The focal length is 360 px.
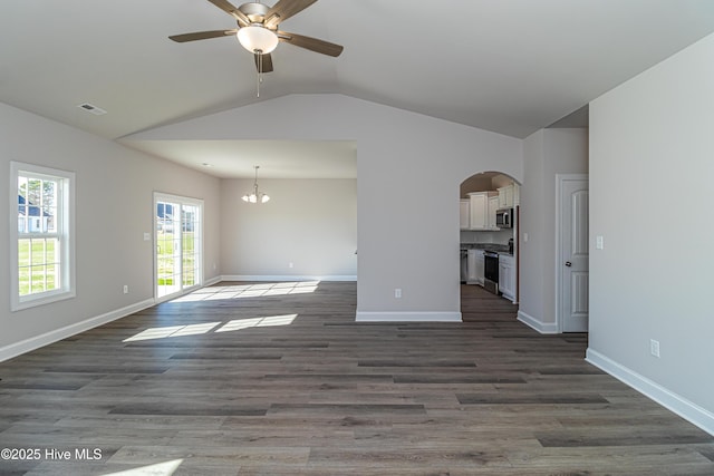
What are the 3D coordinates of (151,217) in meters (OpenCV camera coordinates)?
(-3.56, -0.35, 6.17)

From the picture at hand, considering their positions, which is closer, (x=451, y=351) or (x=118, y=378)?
(x=118, y=378)

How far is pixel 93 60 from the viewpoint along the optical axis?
3338 mm

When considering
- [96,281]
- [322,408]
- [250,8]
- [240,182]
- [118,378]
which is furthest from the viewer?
[240,182]

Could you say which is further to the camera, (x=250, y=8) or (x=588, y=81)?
(x=588, y=81)

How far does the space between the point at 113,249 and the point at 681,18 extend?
660cm

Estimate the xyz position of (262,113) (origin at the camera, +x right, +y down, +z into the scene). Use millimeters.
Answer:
(-1347, -1785, 5098)

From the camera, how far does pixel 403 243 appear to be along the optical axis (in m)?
5.21

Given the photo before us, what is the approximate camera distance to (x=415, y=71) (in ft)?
12.8

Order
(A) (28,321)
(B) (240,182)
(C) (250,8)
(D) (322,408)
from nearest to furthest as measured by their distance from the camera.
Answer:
(C) (250,8) → (D) (322,408) → (A) (28,321) → (B) (240,182)

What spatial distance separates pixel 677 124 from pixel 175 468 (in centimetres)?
410

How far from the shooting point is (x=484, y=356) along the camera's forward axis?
381cm

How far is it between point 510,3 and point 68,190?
520cm

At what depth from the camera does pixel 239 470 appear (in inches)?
79.0

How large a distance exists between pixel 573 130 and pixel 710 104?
229cm

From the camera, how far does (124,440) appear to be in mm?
2293

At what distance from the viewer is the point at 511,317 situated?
546 centimetres

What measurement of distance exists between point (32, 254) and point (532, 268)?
6207 mm

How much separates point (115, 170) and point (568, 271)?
256 inches

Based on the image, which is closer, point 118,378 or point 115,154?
point 118,378

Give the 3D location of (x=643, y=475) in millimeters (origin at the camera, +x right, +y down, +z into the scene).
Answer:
(1587, 1318, 1979)

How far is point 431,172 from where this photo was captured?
5.20m

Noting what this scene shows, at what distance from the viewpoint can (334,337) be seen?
4480mm
